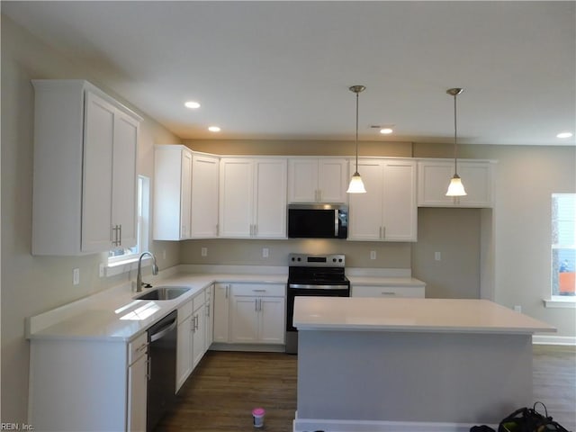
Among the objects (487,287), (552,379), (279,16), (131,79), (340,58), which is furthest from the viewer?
(487,287)

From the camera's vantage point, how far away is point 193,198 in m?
3.95

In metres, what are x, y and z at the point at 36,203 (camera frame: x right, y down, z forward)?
(-1.51, -0.07, 1.99)

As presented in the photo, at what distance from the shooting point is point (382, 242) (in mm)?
4461

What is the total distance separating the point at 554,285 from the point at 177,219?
5.07 meters

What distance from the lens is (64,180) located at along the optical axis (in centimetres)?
199

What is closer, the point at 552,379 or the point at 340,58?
the point at 340,58

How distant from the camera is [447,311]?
253 centimetres

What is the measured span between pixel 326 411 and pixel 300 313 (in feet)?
2.57

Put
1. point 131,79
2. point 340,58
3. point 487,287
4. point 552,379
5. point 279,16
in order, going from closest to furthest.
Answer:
point 279,16 → point 340,58 → point 131,79 → point 552,379 → point 487,287

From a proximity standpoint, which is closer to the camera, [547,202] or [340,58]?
[340,58]

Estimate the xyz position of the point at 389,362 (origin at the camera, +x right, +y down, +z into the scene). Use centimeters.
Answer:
(75, 109, 246)

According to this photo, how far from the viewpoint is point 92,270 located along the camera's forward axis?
2.56 meters

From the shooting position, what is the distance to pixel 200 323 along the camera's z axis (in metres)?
3.43

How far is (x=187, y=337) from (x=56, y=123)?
6.70 feet

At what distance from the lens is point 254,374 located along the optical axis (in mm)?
3422

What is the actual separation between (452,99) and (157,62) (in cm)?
241

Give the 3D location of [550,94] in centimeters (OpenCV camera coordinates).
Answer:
(219, -101, 276)

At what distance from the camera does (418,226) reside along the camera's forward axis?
14.9ft

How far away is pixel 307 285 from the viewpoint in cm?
389

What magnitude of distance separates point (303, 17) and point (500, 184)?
405cm

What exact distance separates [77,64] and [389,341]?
3.04m

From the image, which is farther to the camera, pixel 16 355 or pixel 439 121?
pixel 439 121
